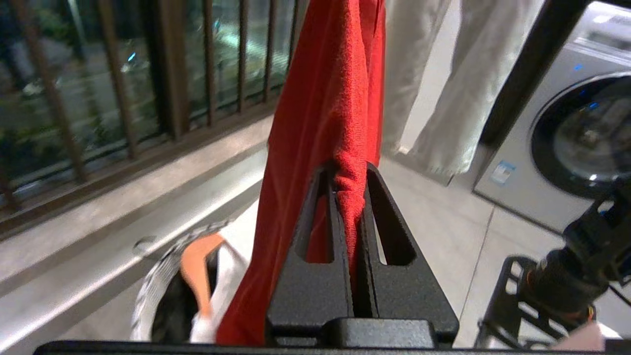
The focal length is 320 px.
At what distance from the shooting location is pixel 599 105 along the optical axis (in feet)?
3.886

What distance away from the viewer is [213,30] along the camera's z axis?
89.9cm

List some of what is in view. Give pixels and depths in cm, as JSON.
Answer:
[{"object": "washing machine", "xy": [566, 143], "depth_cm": 127.0}]

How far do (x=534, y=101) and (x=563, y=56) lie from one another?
17.1 centimetres

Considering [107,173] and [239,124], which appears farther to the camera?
[239,124]

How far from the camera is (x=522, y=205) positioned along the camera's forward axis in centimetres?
142.5

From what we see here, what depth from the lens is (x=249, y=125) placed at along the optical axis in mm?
1145

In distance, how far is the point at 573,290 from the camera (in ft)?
1.573

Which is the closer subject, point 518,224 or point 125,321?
point 125,321

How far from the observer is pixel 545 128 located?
3.999 ft

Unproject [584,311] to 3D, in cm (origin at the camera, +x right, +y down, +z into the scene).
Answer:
(42.1, 20.4, 49.7)

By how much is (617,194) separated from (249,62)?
99.4 centimetres

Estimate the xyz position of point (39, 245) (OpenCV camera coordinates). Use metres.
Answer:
(-0.579, 0.134, 0.662)

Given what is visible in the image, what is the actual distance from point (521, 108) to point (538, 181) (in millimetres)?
324

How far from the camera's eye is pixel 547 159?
1256mm

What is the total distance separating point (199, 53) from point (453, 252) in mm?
1119

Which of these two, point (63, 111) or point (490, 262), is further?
point (490, 262)

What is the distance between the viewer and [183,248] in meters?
0.643
